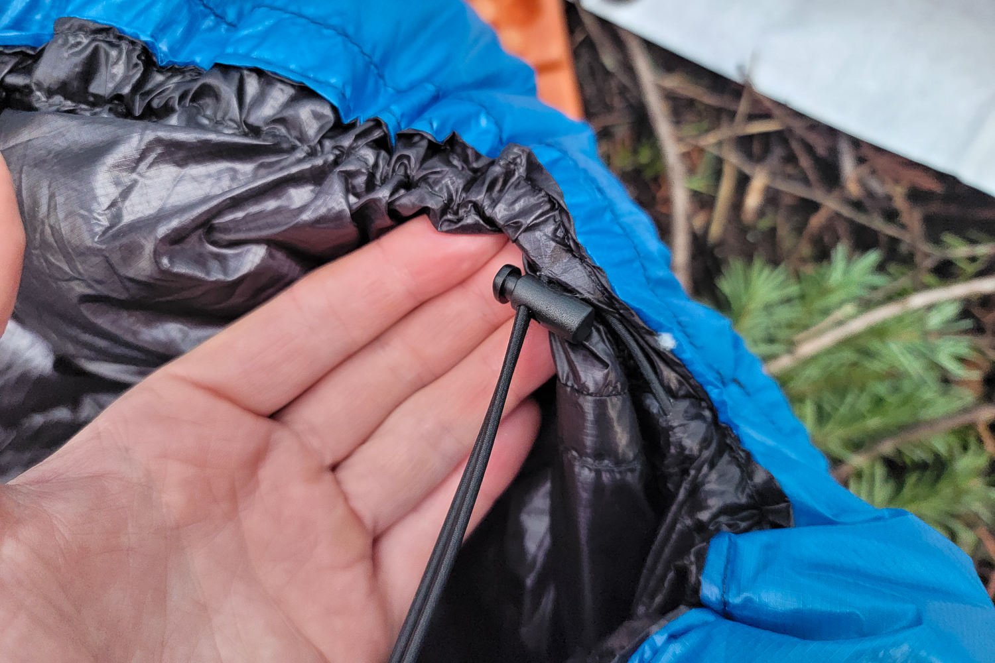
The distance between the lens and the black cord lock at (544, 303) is 0.16 meters.
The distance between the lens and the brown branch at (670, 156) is 0.26 meters.
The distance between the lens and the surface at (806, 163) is 0.26 meters.
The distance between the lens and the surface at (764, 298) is 0.23 meters.
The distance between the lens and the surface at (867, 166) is 0.25 meters.
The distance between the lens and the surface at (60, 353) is 0.18 meters.
